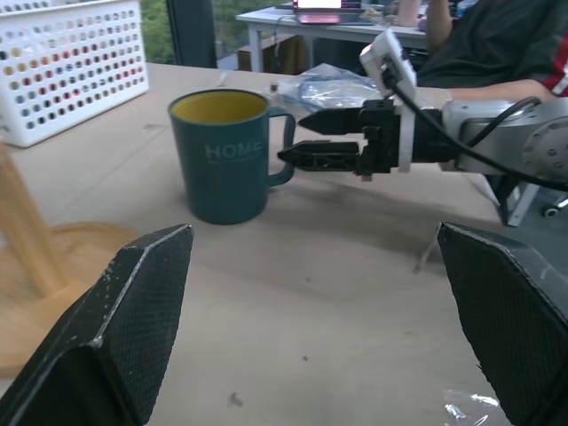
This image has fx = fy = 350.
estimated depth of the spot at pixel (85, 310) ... 6.1 cm
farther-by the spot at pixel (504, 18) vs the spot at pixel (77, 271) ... 69.1 cm
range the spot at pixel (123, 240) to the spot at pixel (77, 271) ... 4.2 cm
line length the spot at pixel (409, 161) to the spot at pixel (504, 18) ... 94.5 cm
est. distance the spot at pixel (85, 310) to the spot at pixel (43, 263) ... 20.2 cm
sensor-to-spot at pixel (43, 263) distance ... 22.3 cm
